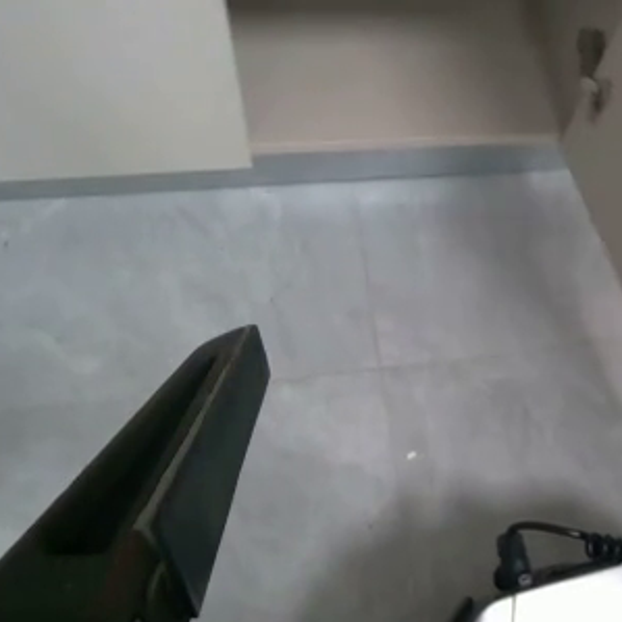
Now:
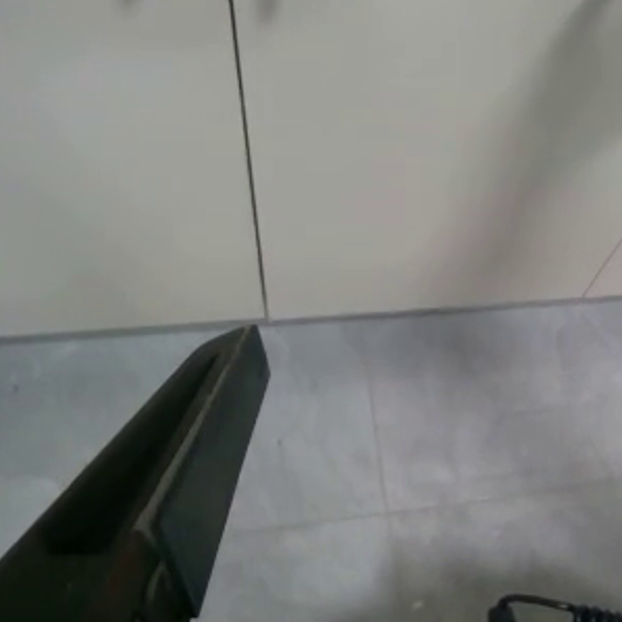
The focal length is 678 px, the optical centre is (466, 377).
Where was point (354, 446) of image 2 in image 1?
[348, 304]
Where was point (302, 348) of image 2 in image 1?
[293, 207]
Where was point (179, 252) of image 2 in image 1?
[158, 82]
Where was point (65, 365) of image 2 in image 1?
[55, 222]
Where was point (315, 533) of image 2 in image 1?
[310, 387]
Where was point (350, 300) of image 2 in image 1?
[338, 147]
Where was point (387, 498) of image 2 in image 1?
[382, 354]
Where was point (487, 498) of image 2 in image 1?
[482, 355]
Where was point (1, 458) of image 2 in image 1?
out of view
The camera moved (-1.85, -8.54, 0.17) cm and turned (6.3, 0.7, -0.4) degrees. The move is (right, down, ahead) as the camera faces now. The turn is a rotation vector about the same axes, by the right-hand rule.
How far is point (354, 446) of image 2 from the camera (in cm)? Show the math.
In image 1: (348, 304)
Lens distortion: small
Corrected for the turn = (348, 304) rotated by (-6.3, -0.7, 0.4) degrees = (340, 378)
Parallax in y = 378 - 446 = -68 px
Pixels from centre = 378 - 377 = 1 px
Depth = (focal length * move down - pixels from centre * move ahead) / parallax = (678 * (-8.54) - 1 * 0.17) / (-68) = (-5790.12 - 0.17) / (-68) = -5790.29 / (-68) = 85.2 cm
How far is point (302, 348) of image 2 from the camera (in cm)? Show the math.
In image 1: (293, 207)
Lens distortion: small
Corrected for the turn = (293, 207) rotated by (-6.3, -0.7, 0.4) degrees = (289, 283)
Parallax in y = 283 - 348 = -65 px
Pixels from centre = 283 - 377 = -94 px
Depth = (focal length * move down - pixels from centre * move ahead) / parallax = (678 * (-8.54) - (-94) * 0.17) / (-65) = (-5790.12 - (-15.98)) / (-65) = -5774.14 / (-65) = 88.8 cm
